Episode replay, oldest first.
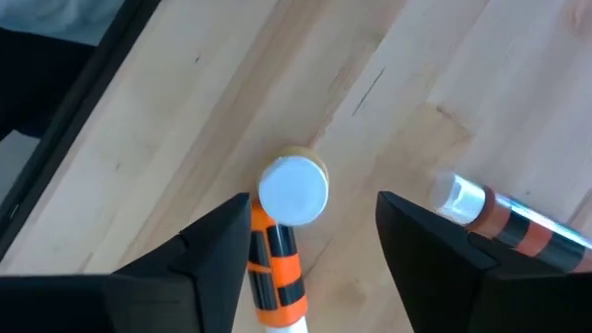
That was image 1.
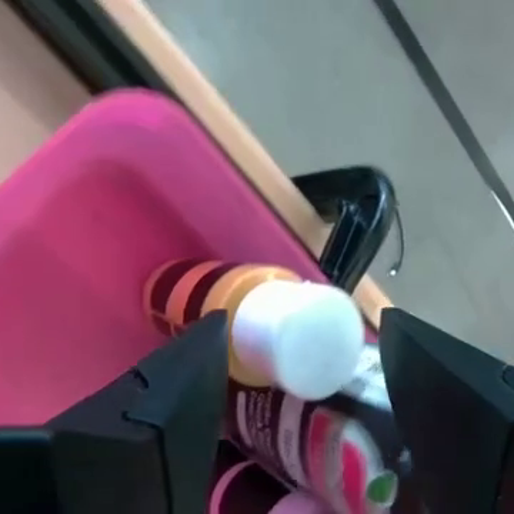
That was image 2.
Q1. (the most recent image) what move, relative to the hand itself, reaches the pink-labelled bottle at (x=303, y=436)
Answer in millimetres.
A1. It's 1 millimeter to the left, 40 millimeters down and 10 millimeters forward.

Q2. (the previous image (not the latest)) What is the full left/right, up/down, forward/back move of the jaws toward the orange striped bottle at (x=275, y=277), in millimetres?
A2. The orange striped bottle at (x=275, y=277) is 19 millimeters to the left, 81 millimeters down and 59 millimeters forward.

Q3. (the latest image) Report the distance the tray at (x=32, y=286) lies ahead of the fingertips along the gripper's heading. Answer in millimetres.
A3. About 57 millimeters along the axis.

